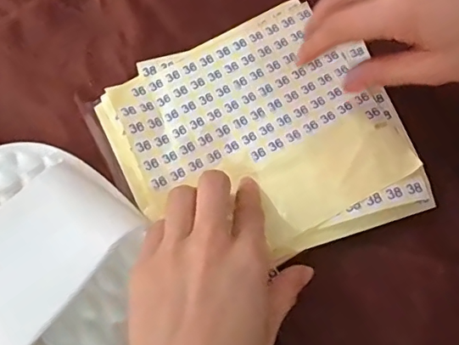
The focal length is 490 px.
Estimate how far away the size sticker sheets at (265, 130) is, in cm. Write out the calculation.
Edge pixels: (135, 201), (388, 94)
True size ≈ 19.2 cm
Size in pixels = √((388 - 135)² + (201 - 94)²) = 275 px
Depth = focal length · true size / size in pixels = 490 · 19.2 / 275 = 34.2 cm
